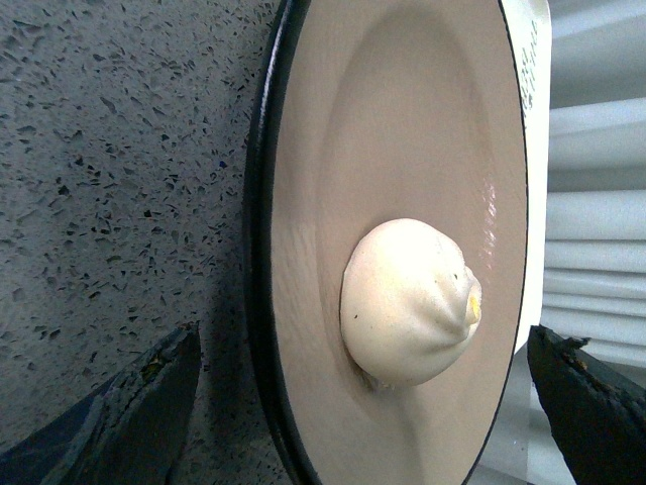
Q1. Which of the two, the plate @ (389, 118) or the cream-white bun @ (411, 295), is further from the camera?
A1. The plate, by depth.

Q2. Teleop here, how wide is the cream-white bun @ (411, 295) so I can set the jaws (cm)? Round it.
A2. 5 cm wide.

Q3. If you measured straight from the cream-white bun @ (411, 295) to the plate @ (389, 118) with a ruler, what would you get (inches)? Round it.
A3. Around 3 in.

